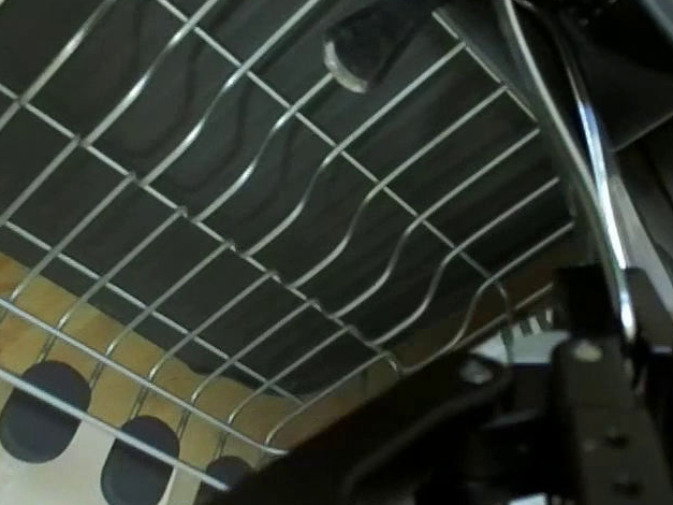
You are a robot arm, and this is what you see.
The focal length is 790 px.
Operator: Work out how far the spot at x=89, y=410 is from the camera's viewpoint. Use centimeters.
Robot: The estimated depth of the spot at x=89, y=410 from the camera is 47.7 centimeters.
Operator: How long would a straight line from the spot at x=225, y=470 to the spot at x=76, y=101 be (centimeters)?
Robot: The real-world distance between the spot at x=225, y=470 and the spot at x=76, y=101 is approximately 24.4 centimeters.
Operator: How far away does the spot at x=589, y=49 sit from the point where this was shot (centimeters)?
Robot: The spot at x=589, y=49 is at a depth of 30.6 centimeters.
